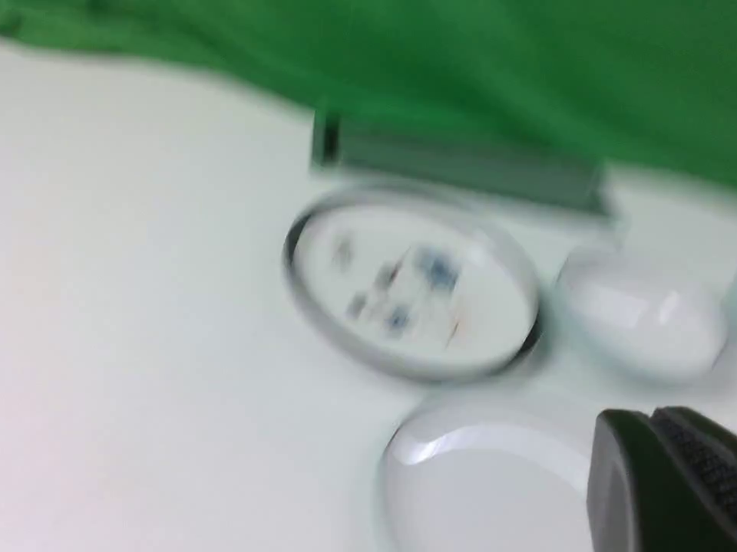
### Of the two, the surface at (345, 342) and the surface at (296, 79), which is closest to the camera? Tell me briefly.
That's the surface at (345, 342).

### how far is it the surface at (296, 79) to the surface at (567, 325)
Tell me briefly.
~304mm

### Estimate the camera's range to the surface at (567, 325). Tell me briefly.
Roughly 470mm.

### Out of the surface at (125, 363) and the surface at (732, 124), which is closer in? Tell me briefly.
The surface at (125, 363), it seems.

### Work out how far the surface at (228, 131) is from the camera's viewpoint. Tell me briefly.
That's 529mm.

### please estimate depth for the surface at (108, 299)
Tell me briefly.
Maybe 412mm.

